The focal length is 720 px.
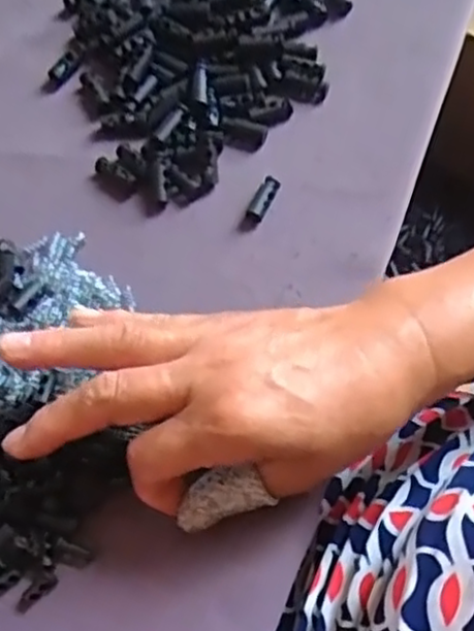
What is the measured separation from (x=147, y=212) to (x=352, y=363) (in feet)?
0.526

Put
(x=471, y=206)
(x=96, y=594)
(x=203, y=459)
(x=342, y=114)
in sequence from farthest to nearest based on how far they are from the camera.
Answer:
(x=471, y=206), (x=342, y=114), (x=96, y=594), (x=203, y=459)

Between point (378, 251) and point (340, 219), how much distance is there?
0.029 m

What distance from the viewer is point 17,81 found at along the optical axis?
0.439 metres

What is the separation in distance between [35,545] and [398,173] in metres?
0.259

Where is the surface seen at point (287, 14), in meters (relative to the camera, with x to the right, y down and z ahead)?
(0.030, -0.162, 0.438)

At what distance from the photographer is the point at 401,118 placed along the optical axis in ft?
1.359

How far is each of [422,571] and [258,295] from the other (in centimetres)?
16.7

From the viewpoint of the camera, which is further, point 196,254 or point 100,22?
point 100,22

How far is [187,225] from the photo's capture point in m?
0.391

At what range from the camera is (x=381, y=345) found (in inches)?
11.39

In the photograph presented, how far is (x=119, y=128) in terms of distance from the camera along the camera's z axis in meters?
0.413

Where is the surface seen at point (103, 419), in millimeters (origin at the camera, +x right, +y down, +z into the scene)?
(-52, 42, 286)

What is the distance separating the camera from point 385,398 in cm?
28.2

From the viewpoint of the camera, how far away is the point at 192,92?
1.341 feet

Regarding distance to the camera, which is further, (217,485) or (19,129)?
(19,129)

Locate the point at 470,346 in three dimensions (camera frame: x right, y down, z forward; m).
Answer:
(0.096, 0.013, 0.291)

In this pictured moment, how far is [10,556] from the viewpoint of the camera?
30.7 cm

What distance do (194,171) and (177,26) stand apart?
8.8cm

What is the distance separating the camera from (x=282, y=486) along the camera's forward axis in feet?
0.967

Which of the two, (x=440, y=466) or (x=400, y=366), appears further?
(x=440, y=466)

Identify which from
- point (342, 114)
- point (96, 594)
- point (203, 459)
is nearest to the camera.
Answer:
point (203, 459)
